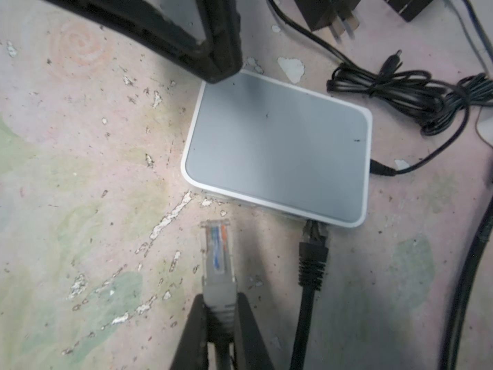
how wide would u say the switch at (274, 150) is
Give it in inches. 3 inches.
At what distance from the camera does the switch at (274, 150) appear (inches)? 5 inches.
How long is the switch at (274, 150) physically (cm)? 10 centimetres.
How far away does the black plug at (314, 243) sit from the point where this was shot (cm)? 13 centimetres.
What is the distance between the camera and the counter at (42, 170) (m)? 0.13 metres.
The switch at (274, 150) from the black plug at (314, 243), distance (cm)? 5 centimetres.
